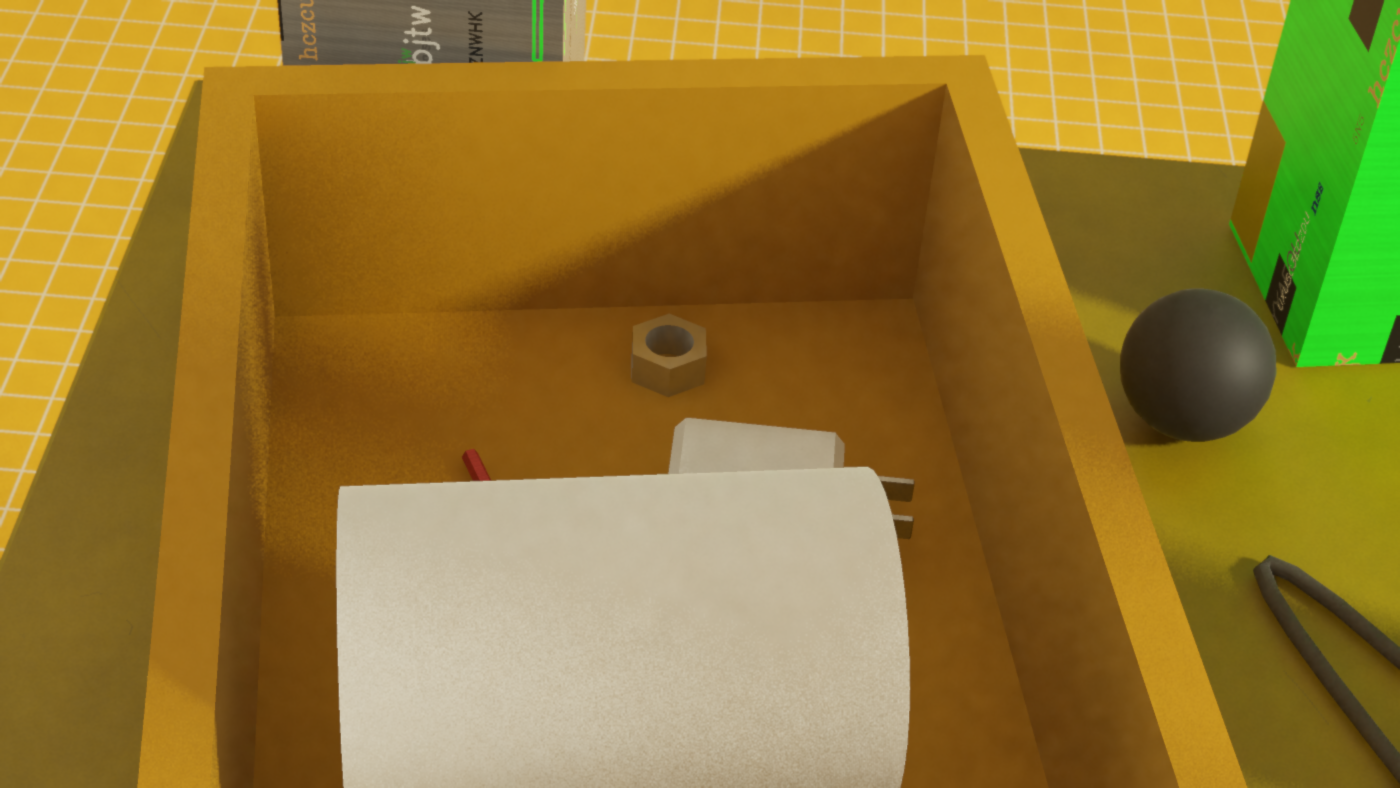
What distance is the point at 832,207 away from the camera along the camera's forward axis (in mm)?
596

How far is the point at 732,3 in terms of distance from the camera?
2336mm

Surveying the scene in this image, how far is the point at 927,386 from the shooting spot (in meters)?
0.595

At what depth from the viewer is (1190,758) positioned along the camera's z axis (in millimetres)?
414

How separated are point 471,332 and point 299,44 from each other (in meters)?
0.088

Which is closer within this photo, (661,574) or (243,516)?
(661,574)

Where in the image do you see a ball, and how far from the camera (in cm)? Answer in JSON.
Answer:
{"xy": [1197, 365], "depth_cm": 56.2}

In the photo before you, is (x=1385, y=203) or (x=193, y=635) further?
(x=1385, y=203)

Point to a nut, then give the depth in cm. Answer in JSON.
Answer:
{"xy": [673, 342], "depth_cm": 59.5}

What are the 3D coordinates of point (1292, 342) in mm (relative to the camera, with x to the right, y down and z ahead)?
(163, -14, 614)

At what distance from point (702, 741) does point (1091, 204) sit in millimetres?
304

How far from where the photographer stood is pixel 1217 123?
2223 mm

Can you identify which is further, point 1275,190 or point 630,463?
point 1275,190

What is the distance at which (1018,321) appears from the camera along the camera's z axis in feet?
1.674

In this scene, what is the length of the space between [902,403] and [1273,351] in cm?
9.6

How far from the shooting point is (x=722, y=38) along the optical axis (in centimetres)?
228.6

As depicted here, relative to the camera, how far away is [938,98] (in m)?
0.576

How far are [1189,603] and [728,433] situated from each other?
120 millimetres

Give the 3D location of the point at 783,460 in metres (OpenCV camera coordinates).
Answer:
(0.020, 0.016, 0.531)
